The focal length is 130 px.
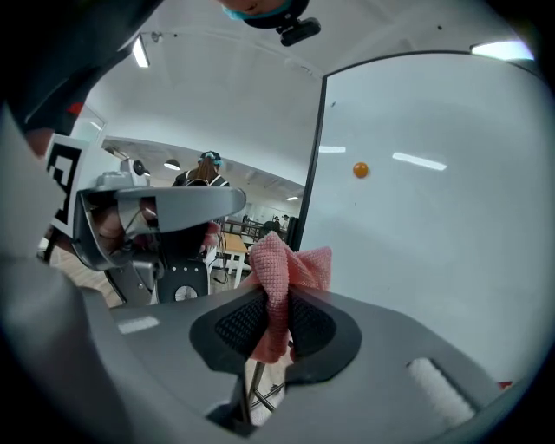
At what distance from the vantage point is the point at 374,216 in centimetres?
22.4

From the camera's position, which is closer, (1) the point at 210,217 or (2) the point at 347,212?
(1) the point at 210,217

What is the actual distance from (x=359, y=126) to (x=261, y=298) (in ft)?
1.309

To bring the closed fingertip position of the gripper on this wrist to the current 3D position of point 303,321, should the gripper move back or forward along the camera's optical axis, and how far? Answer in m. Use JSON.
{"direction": "back", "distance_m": 0.030}

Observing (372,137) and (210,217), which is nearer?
(210,217)

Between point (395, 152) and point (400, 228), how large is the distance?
0.514ft

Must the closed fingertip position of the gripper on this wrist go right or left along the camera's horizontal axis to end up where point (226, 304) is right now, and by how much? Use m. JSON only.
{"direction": "left", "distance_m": 0.022}

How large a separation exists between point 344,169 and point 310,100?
9.545 feet

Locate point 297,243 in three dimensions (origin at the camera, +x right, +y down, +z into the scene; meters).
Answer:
(0.047, 0.060, 0.335)

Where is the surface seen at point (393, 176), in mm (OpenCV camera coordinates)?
(223, -86, 202)

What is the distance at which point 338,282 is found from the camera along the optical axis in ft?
0.836

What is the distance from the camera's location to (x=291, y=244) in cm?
34.1

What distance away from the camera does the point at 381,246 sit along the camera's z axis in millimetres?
207

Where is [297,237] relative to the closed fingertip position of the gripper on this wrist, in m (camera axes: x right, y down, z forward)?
(0.054, -0.009, 0.229)

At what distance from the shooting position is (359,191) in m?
0.250

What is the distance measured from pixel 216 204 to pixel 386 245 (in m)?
0.278

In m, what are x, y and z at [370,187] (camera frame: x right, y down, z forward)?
(0.187, -0.067, 0.234)

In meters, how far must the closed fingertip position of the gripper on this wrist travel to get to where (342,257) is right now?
0.209

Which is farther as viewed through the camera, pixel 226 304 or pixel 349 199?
pixel 349 199

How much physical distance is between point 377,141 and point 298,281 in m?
0.326

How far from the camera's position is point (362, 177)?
0.813 ft

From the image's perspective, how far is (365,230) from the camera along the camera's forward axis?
0.766ft

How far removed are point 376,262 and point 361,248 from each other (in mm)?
41

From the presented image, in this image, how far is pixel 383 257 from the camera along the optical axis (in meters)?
0.201

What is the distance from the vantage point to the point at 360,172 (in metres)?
0.250

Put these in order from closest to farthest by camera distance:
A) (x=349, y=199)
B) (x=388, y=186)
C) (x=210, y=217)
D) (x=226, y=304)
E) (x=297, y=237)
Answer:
(x=226, y=304) → (x=210, y=217) → (x=388, y=186) → (x=349, y=199) → (x=297, y=237)

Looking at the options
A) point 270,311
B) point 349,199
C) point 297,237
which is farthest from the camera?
point 297,237
